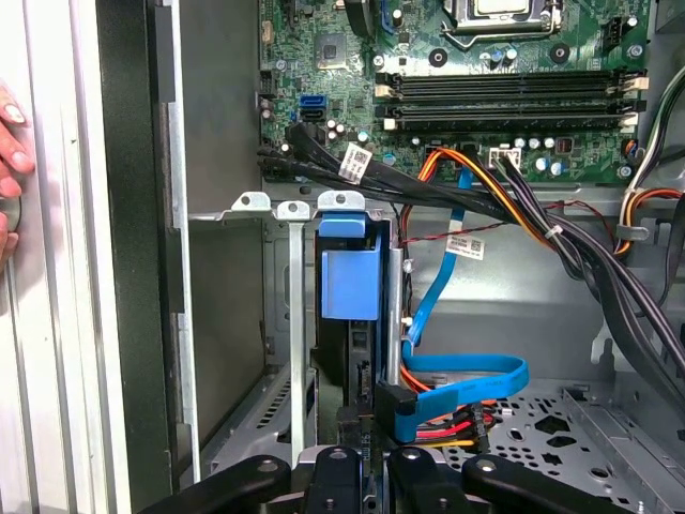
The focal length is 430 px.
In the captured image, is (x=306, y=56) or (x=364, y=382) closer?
(x=364, y=382)

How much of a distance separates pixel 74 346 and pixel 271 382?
0.19 meters

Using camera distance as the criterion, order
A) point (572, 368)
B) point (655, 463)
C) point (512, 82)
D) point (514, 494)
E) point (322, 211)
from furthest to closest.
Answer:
point (572, 368), point (512, 82), point (655, 463), point (322, 211), point (514, 494)

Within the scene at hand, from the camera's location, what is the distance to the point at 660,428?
236mm

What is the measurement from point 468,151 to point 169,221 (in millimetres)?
195

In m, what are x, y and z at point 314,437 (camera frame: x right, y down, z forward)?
(-0.011, 0.073, 0.177)

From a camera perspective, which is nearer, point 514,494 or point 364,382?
point 514,494

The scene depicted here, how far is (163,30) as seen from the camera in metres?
0.15

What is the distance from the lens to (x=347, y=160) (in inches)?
8.82

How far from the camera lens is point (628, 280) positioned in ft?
0.68

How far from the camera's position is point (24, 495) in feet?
1.30

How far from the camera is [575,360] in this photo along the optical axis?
1.006 feet

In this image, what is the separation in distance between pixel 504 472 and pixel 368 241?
3.51 inches

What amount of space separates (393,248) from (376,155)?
0.14 m

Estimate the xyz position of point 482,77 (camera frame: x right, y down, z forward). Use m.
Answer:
(0.090, -0.119, 0.269)

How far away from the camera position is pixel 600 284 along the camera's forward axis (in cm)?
21.0

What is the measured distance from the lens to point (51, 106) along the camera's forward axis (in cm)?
34.1

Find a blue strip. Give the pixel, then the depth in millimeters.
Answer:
(352, 269), 159 millimeters
